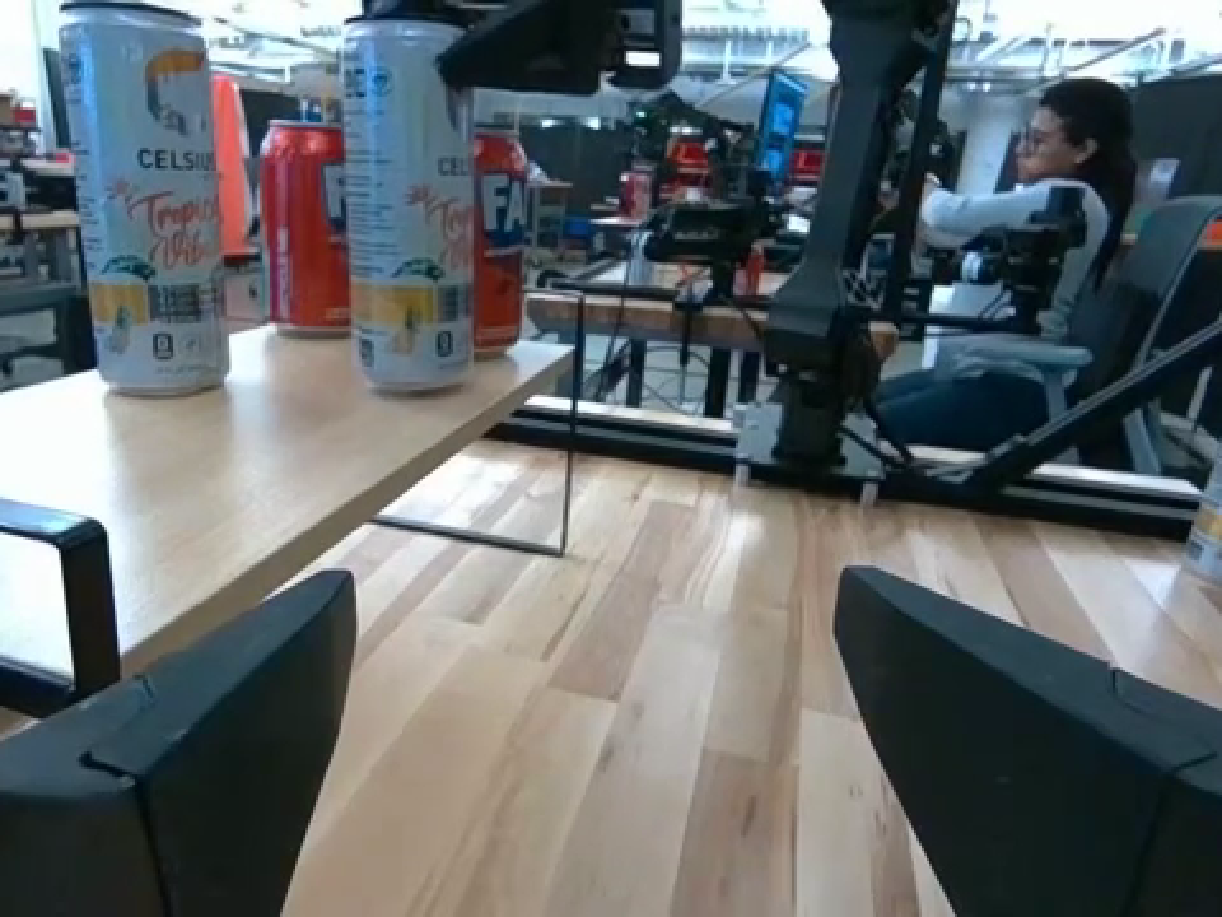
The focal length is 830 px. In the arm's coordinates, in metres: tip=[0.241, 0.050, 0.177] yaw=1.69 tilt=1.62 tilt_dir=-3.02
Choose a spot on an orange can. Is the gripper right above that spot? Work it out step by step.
Orange can: at (500, 151)
Where the gripper would land: below the picture
Gap right in the picture ~ -0.032 m
Gap up in the picture ~ 0.365 m
Picture right, in the arm's axes = (cos(yaw), sin(yaw)) = (cos(1.69), sin(1.69)) = (-0.119, 0.993)
Picture up, in the arm's axes = (-sin(yaw), cos(yaw)) = (-0.993, -0.119)
Move = gap right * picture right + gap up * picture up = -0.032 * (-0.119, 0.993) + 0.365 * (-0.993, -0.119) = (-0.359, -0.075) m
Target = tip + move = (0.241, 0.050) + (-0.359, -0.075) = (-0.118, -0.025) m
Distance to move = sqrt((-0.359)**2 + (-0.075)**2) = 0.367 m
Lined up (within 0.02 m)? 0.367 >= 0.02, so no
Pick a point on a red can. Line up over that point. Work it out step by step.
Red can: at (301, 154)
Where the gripper would land: below the picture
Gap right in the picture ~ -0.145 m
Gap up in the picture ~ 0.390 m
Picture right, in the arm's axes = (cos(yaw), sin(yaw)) = (cos(1.69), sin(1.69)) = (-0.119, 0.993)
Picture up, in the arm's axes = (-sin(yaw), cos(yaw)) = (-0.993, -0.119)
Move = gap right * picture right + gap up * picture up = -0.145 * (-0.119, 0.993) + 0.390 * (-0.993, -0.119) = (-0.370, -0.190) m
Target = tip + move = (0.241, 0.050) + (-0.370, -0.190) = (-0.129, -0.140) m
Distance to move = sqrt((-0.370)**2 + (-0.190)**2) = 0.416 m
Lined up already (within 0.02 m)? 0.416 >= 0.02, so no
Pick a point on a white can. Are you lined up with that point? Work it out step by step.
White can: at (131, 42)
Where the gripper would land: below the picture
Gap right in the picture ~ -0.171 m
Gap up in the picture ~ 0.248 m
Picture right, in the arm's axes = (cos(yaw), sin(yaw)) = (cos(1.69), sin(1.69)) = (-0.119, 0.993)
Picture up, in the arm's axes = (-sin(yaw), cos(yaw)) = (-0.993, -0.119)
Move = gap right * picture right + gap up * picture up = -0.171 * (-0.119, 0.993) + 0.248 * (-0.993, -0.119) = (-0.226, -0.199) m
Target = tip + move = (0.241, 0.050) + (-0.226, -0.199) = (0.015, -0.149) m
Distance to move = sqrt((-0.226)**2 + (-0.199)**2) = 0.301 m
Lined up (within 0.02 m)? 0.301 >= 0.02, so no
